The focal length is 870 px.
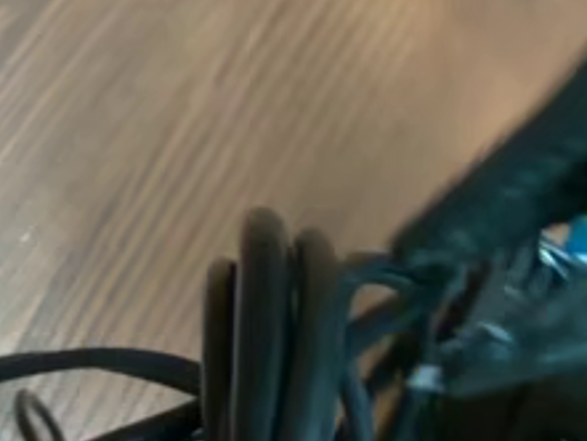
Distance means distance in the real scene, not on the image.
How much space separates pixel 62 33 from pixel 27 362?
0.530 ft

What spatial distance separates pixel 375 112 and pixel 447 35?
3.37 inches

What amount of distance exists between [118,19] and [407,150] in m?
0.19

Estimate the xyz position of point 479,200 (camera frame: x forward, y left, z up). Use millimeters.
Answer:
(138, -29, 3)

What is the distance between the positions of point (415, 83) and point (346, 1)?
67 mm

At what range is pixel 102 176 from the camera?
426 mm

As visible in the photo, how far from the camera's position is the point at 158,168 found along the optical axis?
0.44 m

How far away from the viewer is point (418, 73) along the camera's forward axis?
1.822ft

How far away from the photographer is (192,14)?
47.1cm

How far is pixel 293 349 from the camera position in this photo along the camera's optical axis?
0.302 feet

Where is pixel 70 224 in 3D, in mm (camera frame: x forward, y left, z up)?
(413, 108, -2)

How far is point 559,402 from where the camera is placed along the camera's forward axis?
0.38 m

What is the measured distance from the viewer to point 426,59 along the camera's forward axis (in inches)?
22.10

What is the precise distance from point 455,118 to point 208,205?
194 mm

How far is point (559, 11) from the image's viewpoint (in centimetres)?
64.2

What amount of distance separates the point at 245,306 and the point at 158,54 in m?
0.38

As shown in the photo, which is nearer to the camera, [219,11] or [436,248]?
[436,248]

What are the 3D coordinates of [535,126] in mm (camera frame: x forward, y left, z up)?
(138, -37, 14)

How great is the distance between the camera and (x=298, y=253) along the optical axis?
102 millimetres
